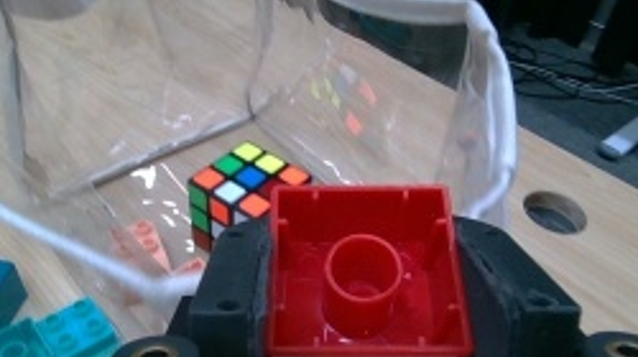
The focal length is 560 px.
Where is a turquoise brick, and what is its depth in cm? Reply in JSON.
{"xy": [11, 355], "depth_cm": 28.9}
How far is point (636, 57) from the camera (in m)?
1.96
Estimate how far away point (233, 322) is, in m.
0.07
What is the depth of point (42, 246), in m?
0.36
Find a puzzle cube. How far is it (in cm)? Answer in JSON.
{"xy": [230, 189], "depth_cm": 33.4}
